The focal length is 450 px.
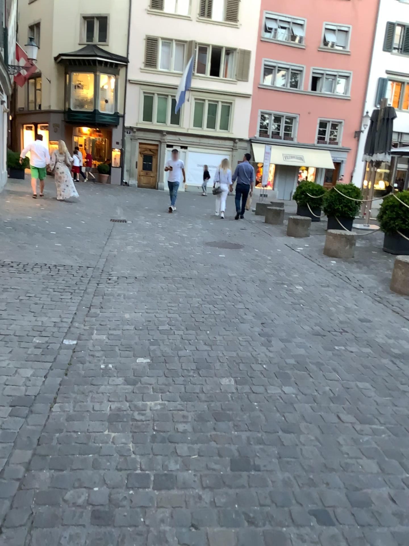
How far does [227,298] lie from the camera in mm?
4477

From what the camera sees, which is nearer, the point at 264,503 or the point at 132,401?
the point at 264,503

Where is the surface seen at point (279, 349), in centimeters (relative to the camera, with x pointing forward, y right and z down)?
(334, 56, 61)

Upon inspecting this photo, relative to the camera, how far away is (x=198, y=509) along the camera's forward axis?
1709 millimetres

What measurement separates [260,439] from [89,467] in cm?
81

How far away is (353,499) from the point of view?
1.84 metres

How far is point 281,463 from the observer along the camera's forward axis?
2033 millimetres

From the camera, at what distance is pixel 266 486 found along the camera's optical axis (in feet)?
6.14

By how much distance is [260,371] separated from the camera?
2.95m

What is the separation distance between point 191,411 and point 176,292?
87.1 inches

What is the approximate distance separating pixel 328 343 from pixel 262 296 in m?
1.20

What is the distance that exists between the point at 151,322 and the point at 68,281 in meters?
1.41

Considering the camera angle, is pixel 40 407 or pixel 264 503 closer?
pixel 264 503

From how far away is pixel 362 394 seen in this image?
9.07ft

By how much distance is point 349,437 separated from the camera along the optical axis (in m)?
2.29

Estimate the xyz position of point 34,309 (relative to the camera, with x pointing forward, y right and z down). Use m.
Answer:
(3.81, -1.43, 0.36)

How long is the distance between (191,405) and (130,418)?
0.35 m

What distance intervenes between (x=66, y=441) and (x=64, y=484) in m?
0.30

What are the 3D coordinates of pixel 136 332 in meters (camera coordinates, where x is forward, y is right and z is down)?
(3.45, -0.51, 0.50)

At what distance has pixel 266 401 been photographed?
8.44 feet
